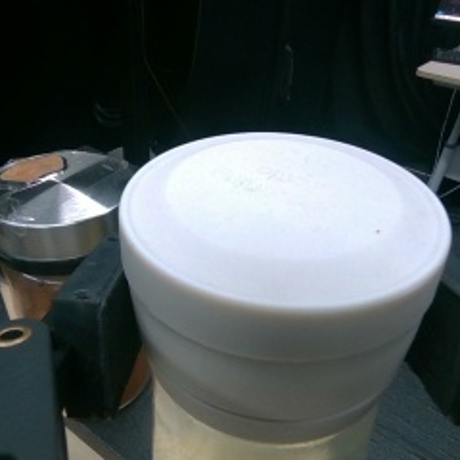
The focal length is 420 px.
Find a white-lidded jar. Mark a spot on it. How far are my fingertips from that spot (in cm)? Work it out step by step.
Where the fingertips would meet: at (260, 254), depth ≈ 11.2 cm
White-lidded jar: at (286, 234), depth ≈ 6.6 cm
Forward = object depth − fingertip depth = 6.6 − 11.2 = -4.6 cm
Right of the fingertips ≈ 0.0 cm
Down from the fingertips ≈ -0.6 cm
Straight-line distance = √(forward² + right² + down²) = √((-4.6)² + 0.0² + (-0.6)²) = 4.6 cm
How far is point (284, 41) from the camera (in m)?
1.514
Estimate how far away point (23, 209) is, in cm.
13.5
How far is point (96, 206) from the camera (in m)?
0.141
